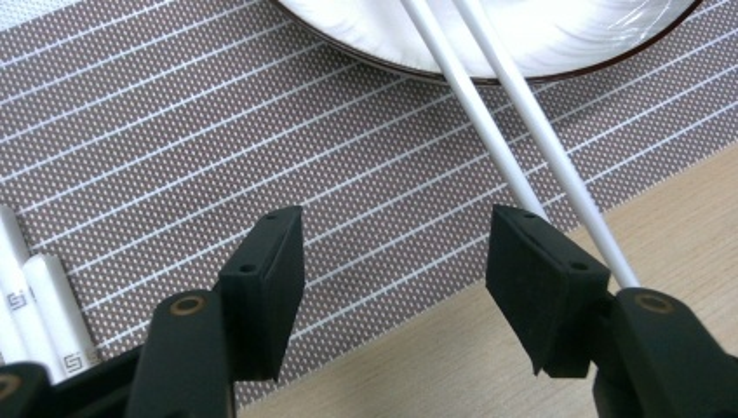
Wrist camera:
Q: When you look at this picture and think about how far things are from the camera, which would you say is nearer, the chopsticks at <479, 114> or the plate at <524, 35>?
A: The chopsticks
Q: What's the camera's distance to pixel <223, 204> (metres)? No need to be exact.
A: Approx. 0.13 metres
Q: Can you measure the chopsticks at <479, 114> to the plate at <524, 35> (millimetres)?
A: Approx. 57 millimetres
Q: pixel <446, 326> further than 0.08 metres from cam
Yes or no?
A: Yes
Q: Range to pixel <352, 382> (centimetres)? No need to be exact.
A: Approx. 12 centimetres
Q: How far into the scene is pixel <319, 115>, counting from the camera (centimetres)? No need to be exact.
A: Approx. 14 centimetres
